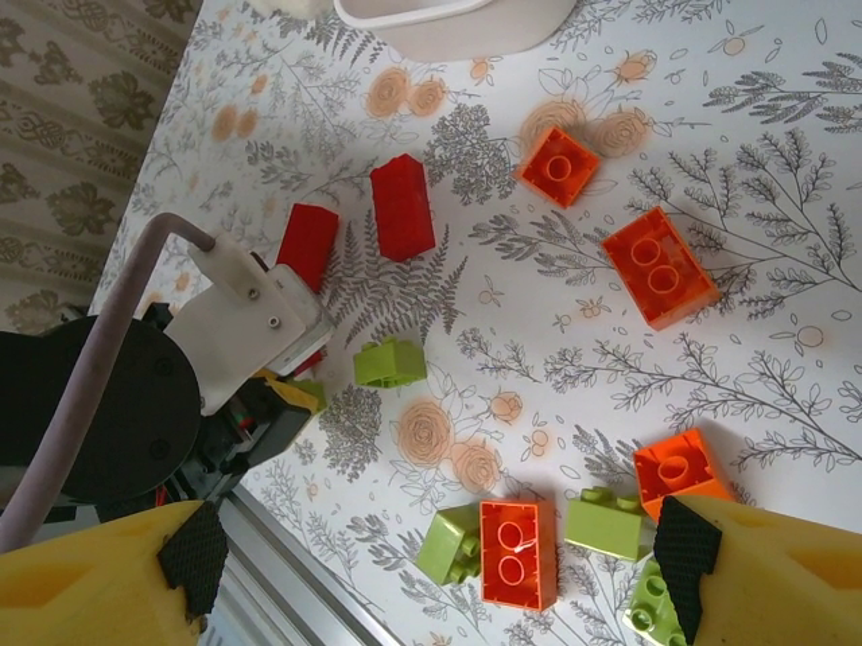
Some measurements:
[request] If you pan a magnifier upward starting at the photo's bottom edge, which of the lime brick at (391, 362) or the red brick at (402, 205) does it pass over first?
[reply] The lime brick
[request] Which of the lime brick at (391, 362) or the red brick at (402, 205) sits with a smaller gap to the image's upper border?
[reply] The red brick
